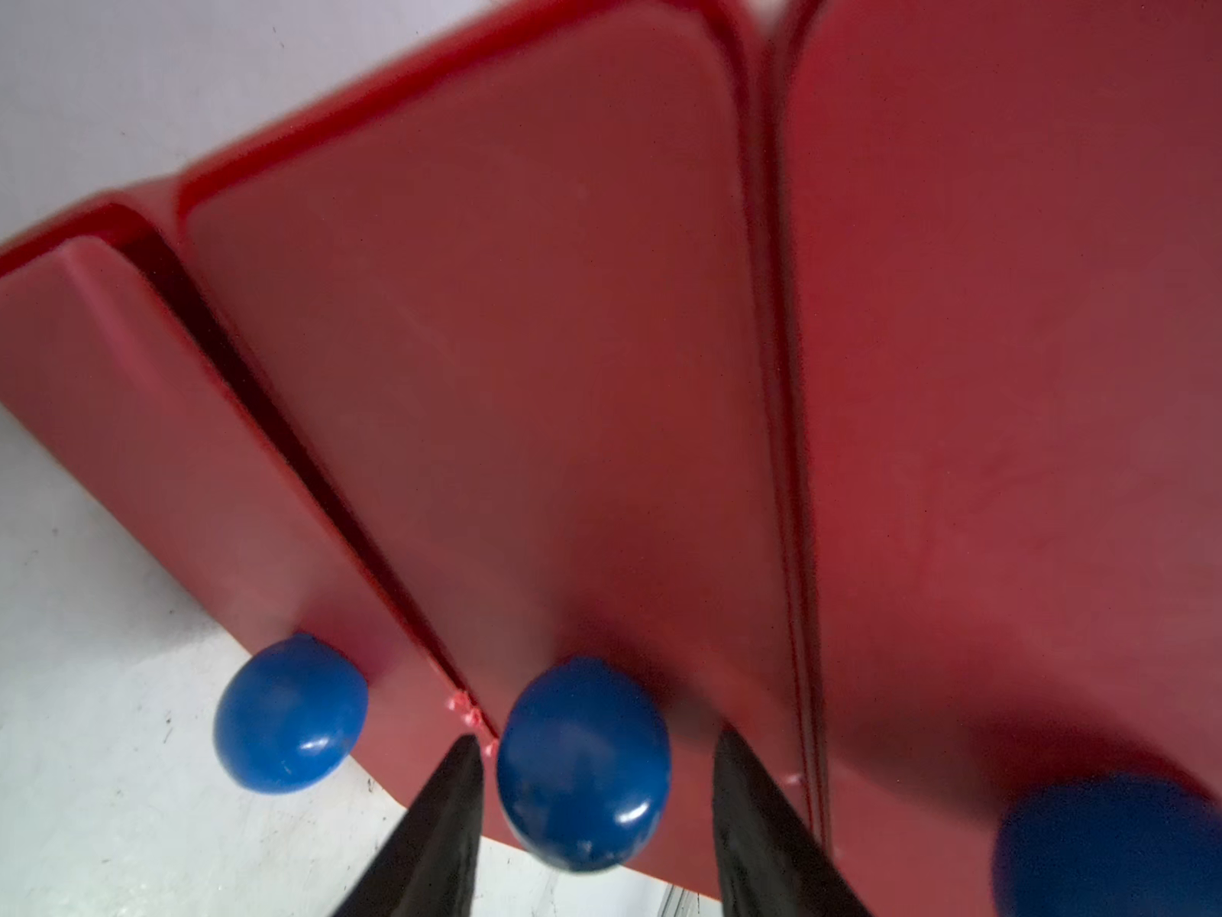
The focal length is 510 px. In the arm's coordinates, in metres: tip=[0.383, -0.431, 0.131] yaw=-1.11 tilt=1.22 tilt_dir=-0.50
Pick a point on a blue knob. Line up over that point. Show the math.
Blue knob: pixel (295, 698)
Going straight down, the gripper lands at: (577, 750)
Error right in the image ≈ -0.013 m
Error up in the image ≈ 0.005 m
Image right, in the arm's axes = (cos(yaw), sin(yaw)) = (cos(-1.11), sin(-1.11)) = (0.445, -0.896)
Image up, in the arm's axes = (-sin(yaw), cos(yaw)) = (0.896, 0.445)
Move = error right × image right + error up × image up = -0.013 × (0.445, -0.896) + 0.005 × (0.896, 0.445) = (-0.001, 0.014) m
Target = tip + move = (0.383, -0.431) + (-0.001, 0.014) = (0.382, -0.417) m
Length of the move = √((-0.001)² + 0.014²) = 0.014 m
Lined up before moving (within 0.02 m)? 0.014 < 0.02, so yes
